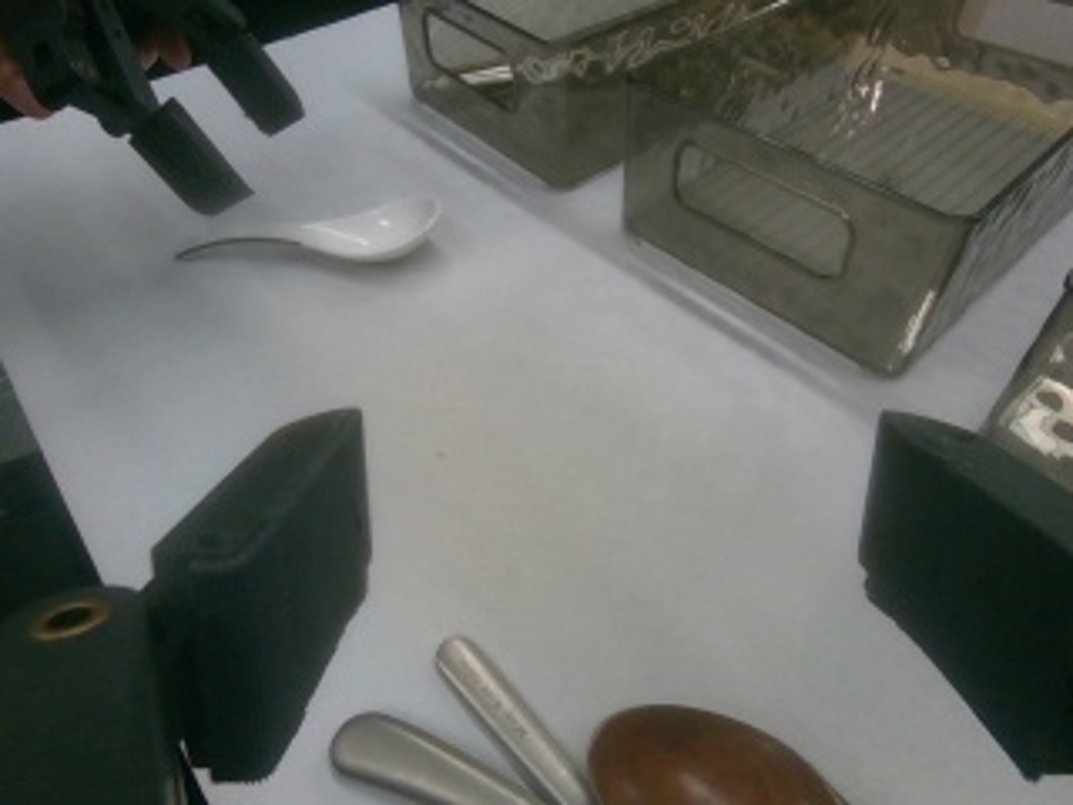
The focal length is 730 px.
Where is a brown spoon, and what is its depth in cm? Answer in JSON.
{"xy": [675, 756], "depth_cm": 18.5}
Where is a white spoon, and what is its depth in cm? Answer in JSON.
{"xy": [380, 233], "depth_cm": 35.5}
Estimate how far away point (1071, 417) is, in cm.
22.9
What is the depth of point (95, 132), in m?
0.440
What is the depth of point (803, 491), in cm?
26.0
